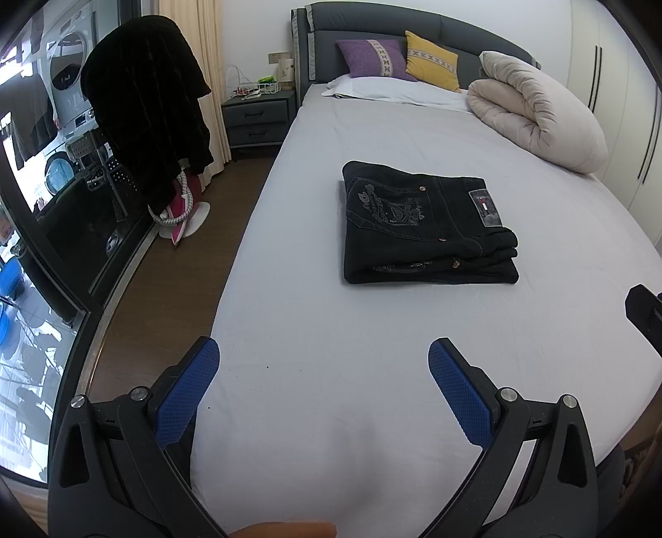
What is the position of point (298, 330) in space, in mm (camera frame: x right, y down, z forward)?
(-30, 72, 294)

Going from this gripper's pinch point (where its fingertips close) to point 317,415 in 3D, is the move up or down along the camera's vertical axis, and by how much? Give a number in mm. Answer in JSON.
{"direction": "down", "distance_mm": 110}

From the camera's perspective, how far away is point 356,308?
31.4 cm

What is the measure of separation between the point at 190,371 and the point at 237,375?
0.190 meters

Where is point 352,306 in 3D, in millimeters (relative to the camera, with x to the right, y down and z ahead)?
(35, 46, 316)

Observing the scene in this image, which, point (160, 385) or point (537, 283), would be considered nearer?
point (160, 385)

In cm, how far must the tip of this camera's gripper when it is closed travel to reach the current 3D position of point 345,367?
15.2

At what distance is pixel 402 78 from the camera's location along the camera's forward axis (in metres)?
1.254

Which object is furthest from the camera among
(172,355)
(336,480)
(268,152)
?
(268,152)

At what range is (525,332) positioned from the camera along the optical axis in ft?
0.899

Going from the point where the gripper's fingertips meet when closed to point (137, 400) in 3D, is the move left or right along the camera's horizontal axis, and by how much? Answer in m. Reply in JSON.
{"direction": "left", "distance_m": 0.062}

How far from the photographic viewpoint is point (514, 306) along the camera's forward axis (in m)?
0.305

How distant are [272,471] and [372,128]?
3.086ft

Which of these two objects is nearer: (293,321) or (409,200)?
(293,321)

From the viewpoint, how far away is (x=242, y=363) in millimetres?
264

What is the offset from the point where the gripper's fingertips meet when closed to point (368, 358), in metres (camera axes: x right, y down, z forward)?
(0.048, 0.063, 0.139)

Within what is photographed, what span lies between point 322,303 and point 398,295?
0.099 metres

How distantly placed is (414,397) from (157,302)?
1.248 meters

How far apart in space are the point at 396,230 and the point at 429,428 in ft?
0.894

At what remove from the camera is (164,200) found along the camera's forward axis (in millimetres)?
1081

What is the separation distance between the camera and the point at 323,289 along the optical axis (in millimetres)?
336

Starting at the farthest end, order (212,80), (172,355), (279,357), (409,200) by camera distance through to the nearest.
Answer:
(212,80)
(172,355)
(409,200)
(279,357)

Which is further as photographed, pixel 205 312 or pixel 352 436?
pixel 205 312

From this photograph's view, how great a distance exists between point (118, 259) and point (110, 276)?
0.117 m

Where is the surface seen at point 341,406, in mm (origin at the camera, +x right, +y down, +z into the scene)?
(18, 138, 233)

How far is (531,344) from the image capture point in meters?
0.259

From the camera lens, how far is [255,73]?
155.6 centimetres
